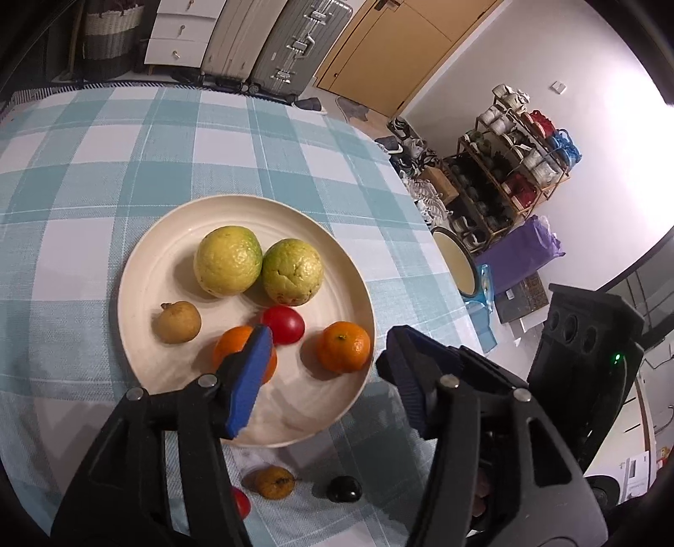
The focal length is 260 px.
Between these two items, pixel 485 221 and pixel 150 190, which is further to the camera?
pixel 485 221

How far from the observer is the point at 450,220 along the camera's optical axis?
1.77 m

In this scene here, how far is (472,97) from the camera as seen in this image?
70.18 inches

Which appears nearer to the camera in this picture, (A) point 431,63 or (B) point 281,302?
(B) point 281,302

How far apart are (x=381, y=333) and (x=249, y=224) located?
18.9 cm

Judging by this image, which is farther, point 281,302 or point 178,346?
point 281,302

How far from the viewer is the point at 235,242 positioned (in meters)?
0.18

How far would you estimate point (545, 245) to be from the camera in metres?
1.20

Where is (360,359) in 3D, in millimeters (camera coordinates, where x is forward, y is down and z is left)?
(208, 81, -26)

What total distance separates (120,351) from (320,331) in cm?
18.4

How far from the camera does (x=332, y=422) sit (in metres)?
0.17

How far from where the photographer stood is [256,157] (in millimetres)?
331

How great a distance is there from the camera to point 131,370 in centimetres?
14.4

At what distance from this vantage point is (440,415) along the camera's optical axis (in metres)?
0.07

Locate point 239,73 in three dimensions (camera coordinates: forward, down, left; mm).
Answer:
(1241, -1210, 575)

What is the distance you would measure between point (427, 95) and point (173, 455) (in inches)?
120.03

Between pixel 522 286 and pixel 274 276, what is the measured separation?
1906 millimetres

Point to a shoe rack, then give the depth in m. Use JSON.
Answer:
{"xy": [511, 168], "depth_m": 1.436}
